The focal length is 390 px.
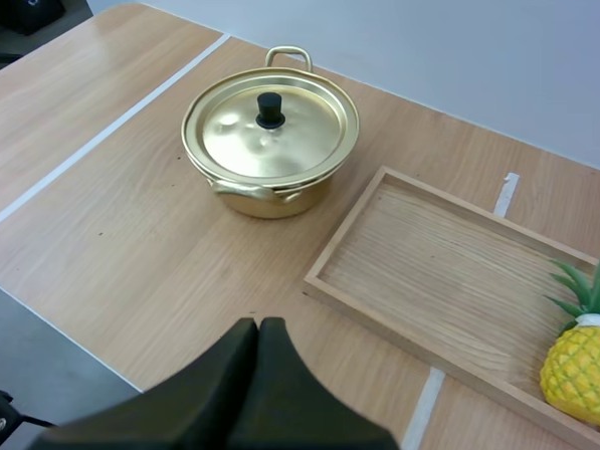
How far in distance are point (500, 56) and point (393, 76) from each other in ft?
0.425

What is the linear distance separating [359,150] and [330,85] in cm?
8.7

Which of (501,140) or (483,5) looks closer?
(483,5)

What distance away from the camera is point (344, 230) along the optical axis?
0.366 metres

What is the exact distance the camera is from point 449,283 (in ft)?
1.155

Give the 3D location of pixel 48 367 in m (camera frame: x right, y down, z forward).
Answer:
(-0.683, 0.387, 1.050)

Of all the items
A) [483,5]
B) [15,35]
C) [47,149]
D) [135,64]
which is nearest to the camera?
[483,5]

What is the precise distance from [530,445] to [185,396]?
32.1cm

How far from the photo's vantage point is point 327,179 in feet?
1.227

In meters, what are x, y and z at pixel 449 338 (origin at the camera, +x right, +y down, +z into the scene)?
(0.126, 0.095, 0.324)

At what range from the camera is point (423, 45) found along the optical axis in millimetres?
452

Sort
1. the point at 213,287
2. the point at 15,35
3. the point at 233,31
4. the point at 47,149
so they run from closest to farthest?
1. the point at 213,287
2. the point at 47,149
3. the point at 233,31
4. the point at 15,35

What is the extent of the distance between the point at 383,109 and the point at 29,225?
1.395 ft

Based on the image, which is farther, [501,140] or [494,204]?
[501,140]

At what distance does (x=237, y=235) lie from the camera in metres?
0.392

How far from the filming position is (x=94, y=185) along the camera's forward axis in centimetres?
42.9

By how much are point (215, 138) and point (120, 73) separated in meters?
0.276

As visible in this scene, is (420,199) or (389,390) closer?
(389,390)

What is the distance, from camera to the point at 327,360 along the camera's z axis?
1.057ft

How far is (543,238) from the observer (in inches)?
14.22

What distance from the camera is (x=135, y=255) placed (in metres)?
0.379

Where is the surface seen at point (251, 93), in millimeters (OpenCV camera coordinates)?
(-51, -137, 408)

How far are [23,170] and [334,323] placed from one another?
387mm
